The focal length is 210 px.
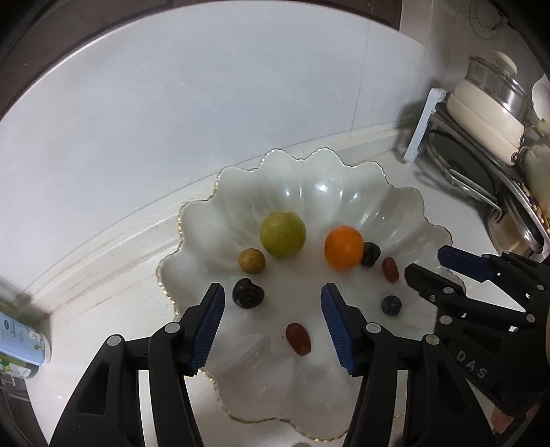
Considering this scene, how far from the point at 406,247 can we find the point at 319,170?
0.458ft

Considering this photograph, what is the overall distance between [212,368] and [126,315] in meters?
0.149

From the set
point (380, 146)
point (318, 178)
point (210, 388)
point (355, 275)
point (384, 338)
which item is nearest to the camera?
point (384, 338)

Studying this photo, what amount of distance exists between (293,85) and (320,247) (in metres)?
0.185

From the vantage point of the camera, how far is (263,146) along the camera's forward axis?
0.784 feet

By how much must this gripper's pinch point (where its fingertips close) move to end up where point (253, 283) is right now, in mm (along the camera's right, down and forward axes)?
(-19, 17, 84)

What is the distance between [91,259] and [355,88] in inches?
16.37

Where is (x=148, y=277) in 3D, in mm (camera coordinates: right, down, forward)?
(-154, 55, 226)

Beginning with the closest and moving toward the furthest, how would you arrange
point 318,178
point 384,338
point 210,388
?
point 384,338, point 210,388, point 318,178

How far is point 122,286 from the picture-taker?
8.56 inches

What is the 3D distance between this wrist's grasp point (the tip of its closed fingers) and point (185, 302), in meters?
0.083

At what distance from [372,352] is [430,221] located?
0.305 meters

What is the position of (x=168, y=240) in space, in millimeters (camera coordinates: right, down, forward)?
(-130, 9, 243)

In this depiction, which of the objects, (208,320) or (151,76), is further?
(151,76)

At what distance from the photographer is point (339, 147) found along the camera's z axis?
0.291 metres

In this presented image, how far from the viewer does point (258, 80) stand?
167 millimetres

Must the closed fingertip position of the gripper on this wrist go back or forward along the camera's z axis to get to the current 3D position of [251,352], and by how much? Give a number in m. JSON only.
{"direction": "forward", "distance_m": 0.038}

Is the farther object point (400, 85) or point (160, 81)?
point (400, 85)

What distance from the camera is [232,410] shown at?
0.101 meters

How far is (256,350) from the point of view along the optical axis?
0.565ft

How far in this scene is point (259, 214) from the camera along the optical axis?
243mm

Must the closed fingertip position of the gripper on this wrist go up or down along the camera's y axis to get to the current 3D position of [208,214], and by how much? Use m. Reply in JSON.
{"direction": "up", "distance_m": 0.055}

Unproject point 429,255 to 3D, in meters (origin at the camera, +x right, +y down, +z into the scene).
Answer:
(0.171, 0.024, 0.185)

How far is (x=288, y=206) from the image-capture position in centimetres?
25.4

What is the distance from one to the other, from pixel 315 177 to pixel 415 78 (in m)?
0.315

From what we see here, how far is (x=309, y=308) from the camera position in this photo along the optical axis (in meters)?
0.201

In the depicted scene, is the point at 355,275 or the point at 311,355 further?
the point at 355,275
